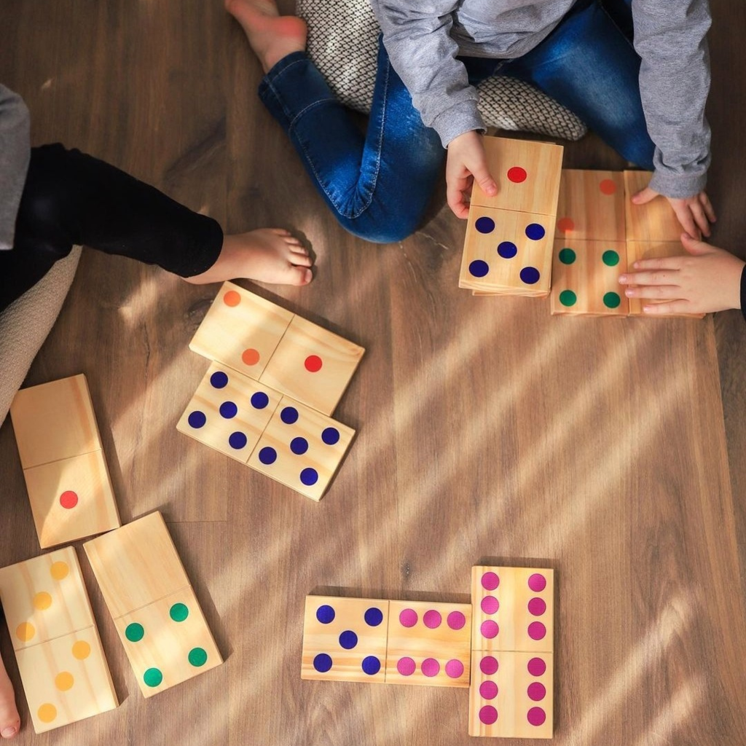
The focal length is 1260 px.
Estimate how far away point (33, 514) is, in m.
1.288
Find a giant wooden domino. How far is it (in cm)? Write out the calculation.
Location: (153, 605)
Edges: (122, 527), (183, 680)
Size in pixels = sqrt((183 - 122)^2 + (680 - 527)^2) = 165 px
True size ≈ 16.4 cm
Depth = focal length * true size / size in pixels = 1260 * 16.4 / 165 = 125.2 cm
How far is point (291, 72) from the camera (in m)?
1.366
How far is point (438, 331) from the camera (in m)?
1.341
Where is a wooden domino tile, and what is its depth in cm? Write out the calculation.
Location: (301, 448)
Edges: (254, 448), (346, 449)
Size in pixels = sqrt((346 - 254)^2 + (449 - 448)^2) = 92 px
True size ≈ 9.4 cm
Depth = focal length * true size / size in pixels = 1260 * 9.4 / 92 = 128.7 cm
